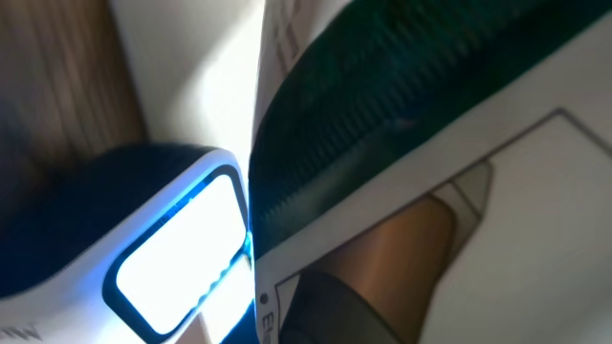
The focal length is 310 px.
Am I right that the point at (x=43, y=77) is closer to the camera than the point at (x=324, y=293), or not? Return JSON.
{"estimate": false}
Am I right that the point at (x=28, y=271) is closer to the camera than the point at (x=194, y=46), or not? Return JSON.
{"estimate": true}
Camera-to-point at (x=14, y=200) range (mm)? Return JSON.
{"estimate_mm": 142}
The point at (x=127, y=251) is less than 200mm from camera, true? Return JSON.
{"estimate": true}
